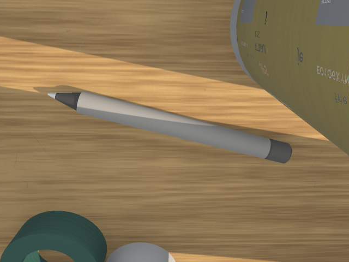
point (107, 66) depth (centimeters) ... 13.8
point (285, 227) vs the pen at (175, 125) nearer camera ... pen at (175, 125)
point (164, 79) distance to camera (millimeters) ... 140
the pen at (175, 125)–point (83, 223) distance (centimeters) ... 8.1
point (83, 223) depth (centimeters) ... 16.6
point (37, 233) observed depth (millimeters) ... 150
